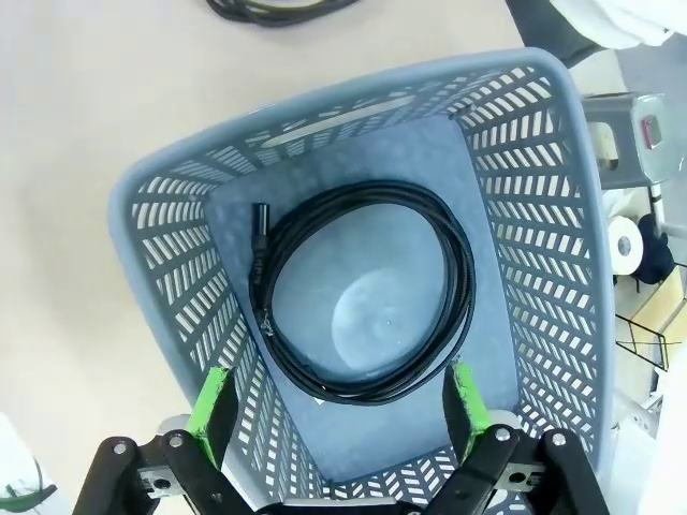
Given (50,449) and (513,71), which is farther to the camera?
(50,449)

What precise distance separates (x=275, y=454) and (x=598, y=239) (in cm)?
23.4

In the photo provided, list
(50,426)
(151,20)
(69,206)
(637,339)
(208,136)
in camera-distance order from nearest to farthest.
(208,136), (151,20), (69,206), (50,426), (637,339)

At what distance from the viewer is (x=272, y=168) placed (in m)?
0.26

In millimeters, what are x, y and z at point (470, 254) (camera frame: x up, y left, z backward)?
(8, -97, -286)

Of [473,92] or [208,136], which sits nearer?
[208,136]

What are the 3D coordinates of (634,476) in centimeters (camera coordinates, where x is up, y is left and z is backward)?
(-92.0, -126.7, -116.7)

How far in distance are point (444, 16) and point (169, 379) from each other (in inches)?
14.55

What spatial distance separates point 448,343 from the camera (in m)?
0.31

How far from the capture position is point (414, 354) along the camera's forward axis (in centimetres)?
30.6

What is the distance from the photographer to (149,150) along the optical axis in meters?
0.25

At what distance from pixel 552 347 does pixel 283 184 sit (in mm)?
227

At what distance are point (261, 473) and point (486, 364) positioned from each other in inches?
8.49

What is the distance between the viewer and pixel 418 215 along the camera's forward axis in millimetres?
284

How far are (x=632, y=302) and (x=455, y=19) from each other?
150.4 centimetres

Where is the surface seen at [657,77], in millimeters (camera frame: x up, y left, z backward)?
(715, -1190, -999)

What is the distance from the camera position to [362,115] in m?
0.19

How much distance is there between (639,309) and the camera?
1219mm

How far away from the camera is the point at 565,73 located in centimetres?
15.1

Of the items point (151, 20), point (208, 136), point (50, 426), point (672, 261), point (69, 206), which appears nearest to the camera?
point (208, 136)

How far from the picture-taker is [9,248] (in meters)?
0.25

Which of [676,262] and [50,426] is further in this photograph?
[676,262]

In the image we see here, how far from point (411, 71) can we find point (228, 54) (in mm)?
165
